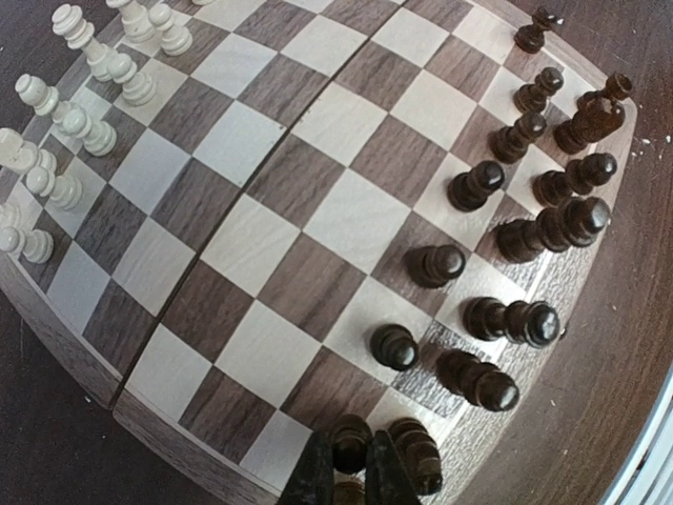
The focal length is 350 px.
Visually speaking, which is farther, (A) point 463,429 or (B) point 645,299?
(B) point 645,299

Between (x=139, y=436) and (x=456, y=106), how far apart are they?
0.196 m

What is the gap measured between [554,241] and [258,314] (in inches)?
4.19

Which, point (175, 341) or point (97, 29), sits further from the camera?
point (97, 29)

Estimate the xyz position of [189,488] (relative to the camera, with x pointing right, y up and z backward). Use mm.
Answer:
(-79, -113, -141)

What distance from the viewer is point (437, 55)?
0.468ft

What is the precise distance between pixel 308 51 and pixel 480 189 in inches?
3.86

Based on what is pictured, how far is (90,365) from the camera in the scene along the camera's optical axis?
121 millimetres

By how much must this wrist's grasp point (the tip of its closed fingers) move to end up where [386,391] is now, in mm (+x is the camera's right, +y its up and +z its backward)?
(14, 4, -34)

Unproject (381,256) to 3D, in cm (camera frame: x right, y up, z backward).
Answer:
(1.3, 0.2, -13.2)

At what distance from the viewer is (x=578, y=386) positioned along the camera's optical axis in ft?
0.505

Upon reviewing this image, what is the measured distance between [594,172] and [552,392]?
11.3 centimetres

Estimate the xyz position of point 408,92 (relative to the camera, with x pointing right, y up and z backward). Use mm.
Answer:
(27, 74, -140)

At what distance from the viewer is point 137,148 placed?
0.435 feet

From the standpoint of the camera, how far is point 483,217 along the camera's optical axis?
13.5 cm

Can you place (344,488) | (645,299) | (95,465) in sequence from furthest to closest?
(645,299) > (95,465) > (344,488)

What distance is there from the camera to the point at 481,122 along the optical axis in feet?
0.459

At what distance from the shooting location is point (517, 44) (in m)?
0.145

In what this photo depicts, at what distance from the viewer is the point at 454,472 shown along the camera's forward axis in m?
0.124

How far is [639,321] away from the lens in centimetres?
15.9

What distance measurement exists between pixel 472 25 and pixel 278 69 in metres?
0.102

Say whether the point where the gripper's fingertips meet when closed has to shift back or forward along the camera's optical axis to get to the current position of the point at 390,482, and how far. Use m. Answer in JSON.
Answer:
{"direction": "back", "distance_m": 0.027}

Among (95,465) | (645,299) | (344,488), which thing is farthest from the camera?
(645,299)

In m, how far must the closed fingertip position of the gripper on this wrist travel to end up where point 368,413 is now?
0.033

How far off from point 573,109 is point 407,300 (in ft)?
0.431

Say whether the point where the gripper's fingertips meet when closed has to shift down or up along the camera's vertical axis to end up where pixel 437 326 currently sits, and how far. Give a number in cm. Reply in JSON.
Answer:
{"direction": "up", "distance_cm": 2.9}
